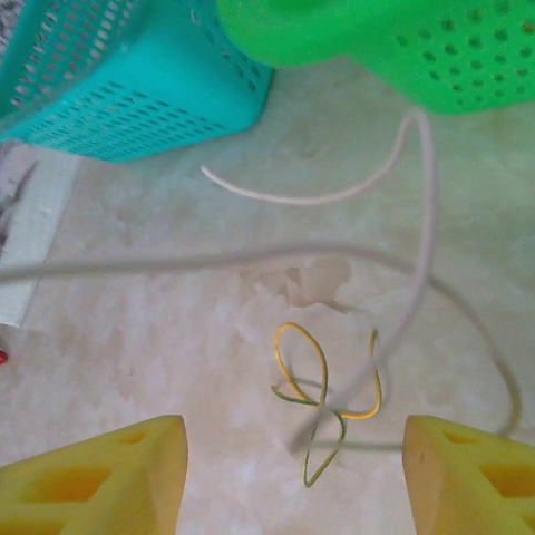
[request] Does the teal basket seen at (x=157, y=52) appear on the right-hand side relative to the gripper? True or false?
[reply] false
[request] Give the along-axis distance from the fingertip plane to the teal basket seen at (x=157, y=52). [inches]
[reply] 6.1 in
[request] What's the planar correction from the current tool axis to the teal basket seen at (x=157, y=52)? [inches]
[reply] left 2.4 in, then up 3.0 in
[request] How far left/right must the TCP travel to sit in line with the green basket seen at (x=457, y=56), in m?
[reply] right 0.051 m
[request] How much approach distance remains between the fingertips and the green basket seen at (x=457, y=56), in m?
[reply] 0.083 m
